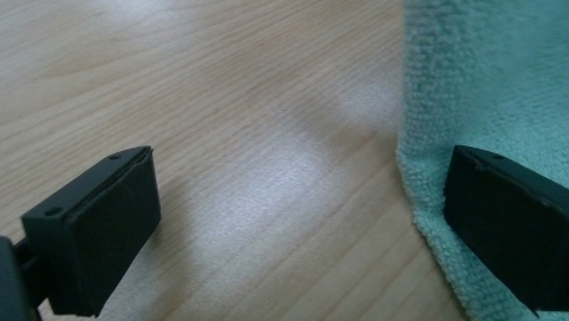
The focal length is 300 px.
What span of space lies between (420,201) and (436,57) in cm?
4.0

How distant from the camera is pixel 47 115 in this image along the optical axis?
0.111m

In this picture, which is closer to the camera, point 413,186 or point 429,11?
point 429,11

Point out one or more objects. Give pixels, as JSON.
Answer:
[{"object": "green cloth", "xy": [493, 86]}]

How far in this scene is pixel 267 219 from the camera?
0.317 ft

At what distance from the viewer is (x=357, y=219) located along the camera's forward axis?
0.097 meters

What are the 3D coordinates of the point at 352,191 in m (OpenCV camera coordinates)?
(0.023, 0.010, 0.101)

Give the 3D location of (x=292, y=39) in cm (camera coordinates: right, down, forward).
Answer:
(0.4, -5.2, 12.7)

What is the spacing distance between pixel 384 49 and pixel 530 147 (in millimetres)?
64

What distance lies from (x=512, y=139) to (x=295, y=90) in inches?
2.96

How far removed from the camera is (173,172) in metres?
0.103

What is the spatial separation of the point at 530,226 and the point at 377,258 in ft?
0.136

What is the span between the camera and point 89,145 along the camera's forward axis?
4.18 inches

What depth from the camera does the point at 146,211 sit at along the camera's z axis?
79mm

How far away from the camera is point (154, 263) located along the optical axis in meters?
0.091

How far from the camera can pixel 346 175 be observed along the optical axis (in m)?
0.103

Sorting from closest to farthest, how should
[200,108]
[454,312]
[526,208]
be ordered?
[526,208]
[454,312]
[200,108]

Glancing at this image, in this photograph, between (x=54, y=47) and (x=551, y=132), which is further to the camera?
(x=54, y=47)
